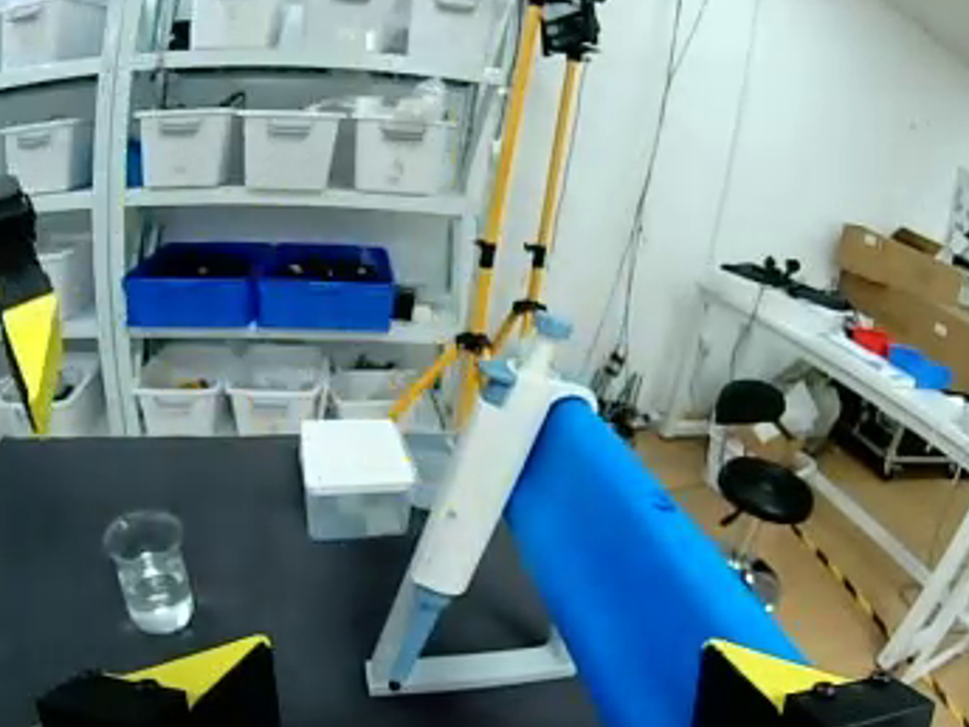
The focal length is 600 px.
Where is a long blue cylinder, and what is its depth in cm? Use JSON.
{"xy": [632, 626], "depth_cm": 18.3}
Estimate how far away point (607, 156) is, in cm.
224.9
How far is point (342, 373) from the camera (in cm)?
205.7
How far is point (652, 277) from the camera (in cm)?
259.1
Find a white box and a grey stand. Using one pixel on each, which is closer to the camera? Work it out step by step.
White box: pixel (359, 466), depth ≈ 56.3 cm
Grey stand: pixel (471, 660), depth ≈ 43.5 cm
Comparison: 43.5 < 56.3
Answer: grey stand
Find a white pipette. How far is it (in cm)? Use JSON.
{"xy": [471, 471], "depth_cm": 26.7}
